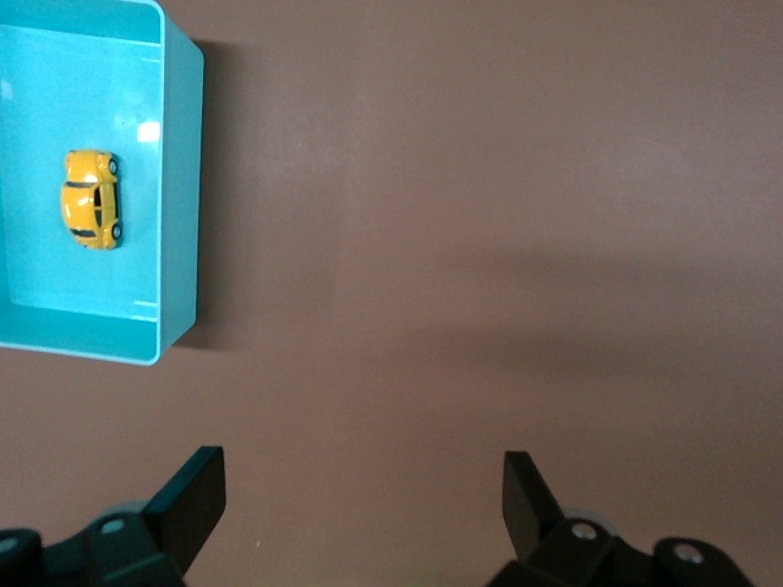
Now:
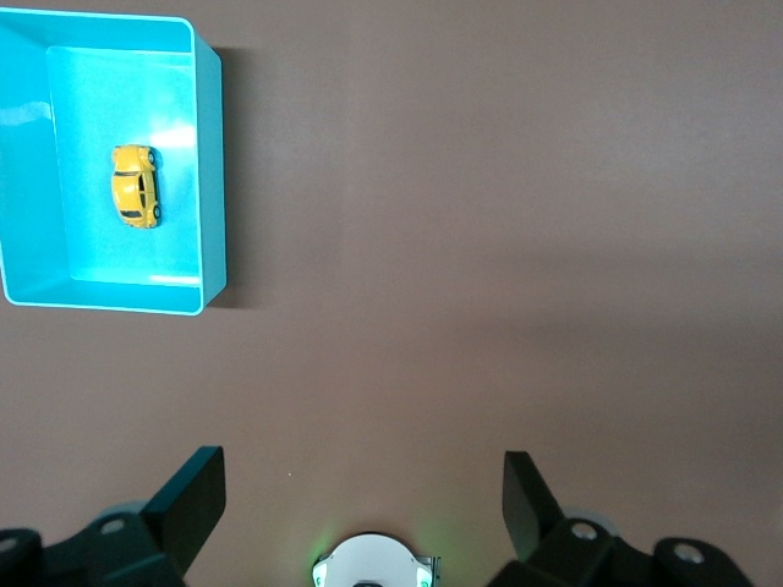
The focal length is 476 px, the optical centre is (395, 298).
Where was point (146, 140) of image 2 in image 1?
[107, 145]
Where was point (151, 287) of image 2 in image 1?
[104, 320]
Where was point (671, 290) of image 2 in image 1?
[719, 358]
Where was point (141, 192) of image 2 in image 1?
[96, 207]
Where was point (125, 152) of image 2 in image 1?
[80, 158]
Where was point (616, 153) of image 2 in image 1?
[667, 195]
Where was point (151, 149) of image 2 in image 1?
[113, 157]
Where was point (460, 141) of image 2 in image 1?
[484, 170]
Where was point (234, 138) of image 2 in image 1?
[214, 150]
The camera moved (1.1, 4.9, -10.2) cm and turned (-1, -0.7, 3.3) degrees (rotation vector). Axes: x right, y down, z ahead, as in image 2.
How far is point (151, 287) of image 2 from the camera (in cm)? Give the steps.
In image 1: (104, 320)
Lens distortion: small
Corrected for the turn = (104, 320) rotated by (1, 0.7, -3.3) degrees = (114, 328)
Disparity in y = 328 - 287 = 41 px
Pixels from centre = 328 - 298 = 30 px
Depth = (focal length * move down - pixels from centre * move ahead) / disparity = (476 * 4.9 - 30 * (-10.2)) / 41 = (2332.4 - (-306)) / 41 = 2638.4 / 41 = 64.4 cm
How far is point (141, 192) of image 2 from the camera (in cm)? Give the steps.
In image 1: (96, 207)
Lens distortion: small
Corrected for the turn = (96, 207) rotated by (1, 0.7, -3.3) degrees = (98, 216)
Disparity in x = 98 - 141 = -43 px
Pixels from centre = 98 - 395 = -297 px
Depth = (focal length * move right - pixels from centre * move ahead) / disparity = (476 * 1.1 - (-297) * (-10.2)) / (-43) = (523.6 - 3029.4) / (-43) = -2505.8 / (-43) = 58.3 cm
